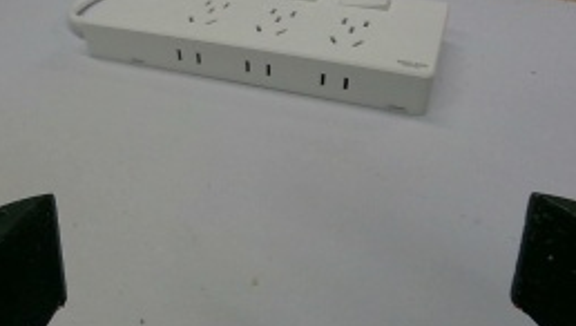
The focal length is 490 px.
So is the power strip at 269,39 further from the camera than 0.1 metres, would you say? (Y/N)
Y
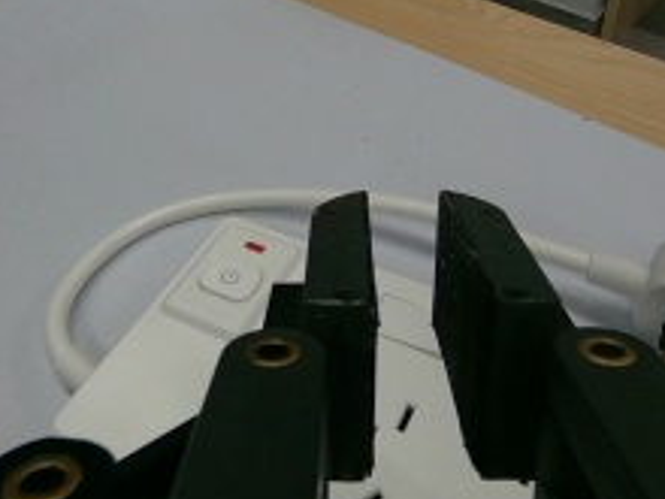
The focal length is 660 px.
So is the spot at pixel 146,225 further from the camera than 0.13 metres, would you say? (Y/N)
Y
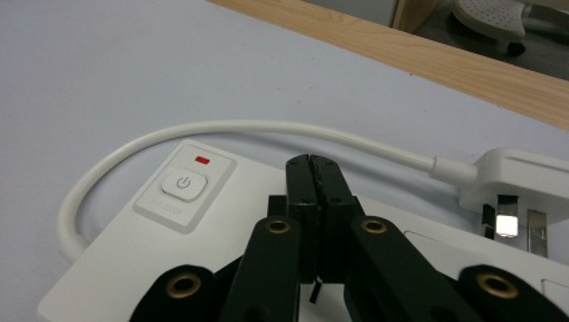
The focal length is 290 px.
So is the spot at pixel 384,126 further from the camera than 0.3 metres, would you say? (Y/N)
N
